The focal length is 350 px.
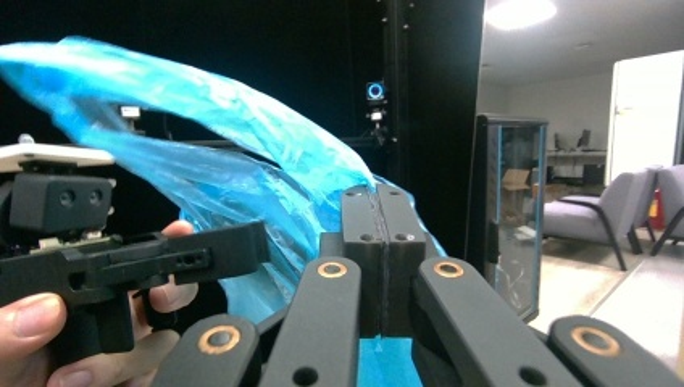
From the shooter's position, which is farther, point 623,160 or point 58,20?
point 623,160

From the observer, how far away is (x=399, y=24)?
1402 mm

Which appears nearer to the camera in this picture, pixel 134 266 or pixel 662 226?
pixel 134 266

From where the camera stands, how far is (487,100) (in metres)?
5.502

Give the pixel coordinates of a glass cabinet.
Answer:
(508,210)

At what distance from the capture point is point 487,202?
1.463 meters

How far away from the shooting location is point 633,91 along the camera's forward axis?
3.951 m

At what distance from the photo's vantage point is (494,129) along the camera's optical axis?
1444mm

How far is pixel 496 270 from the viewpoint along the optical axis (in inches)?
61.26

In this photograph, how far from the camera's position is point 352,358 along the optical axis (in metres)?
0.050

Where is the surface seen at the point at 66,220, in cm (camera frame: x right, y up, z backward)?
(-15.0, -1.5, -19.0)

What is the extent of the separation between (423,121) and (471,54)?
0.300 meters

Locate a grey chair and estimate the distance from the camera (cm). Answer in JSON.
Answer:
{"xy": [596, 210], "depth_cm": 285.3}

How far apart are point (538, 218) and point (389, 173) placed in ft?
3.156

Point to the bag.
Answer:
[242, 145]

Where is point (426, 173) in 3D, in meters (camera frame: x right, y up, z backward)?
(0.355, 0.082, -1.453)

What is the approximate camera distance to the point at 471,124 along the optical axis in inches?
51.99

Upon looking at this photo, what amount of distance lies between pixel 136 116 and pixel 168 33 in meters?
0.304

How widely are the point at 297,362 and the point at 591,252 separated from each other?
384.6 cm

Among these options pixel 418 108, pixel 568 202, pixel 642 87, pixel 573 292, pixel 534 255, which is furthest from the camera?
pixel 642 87
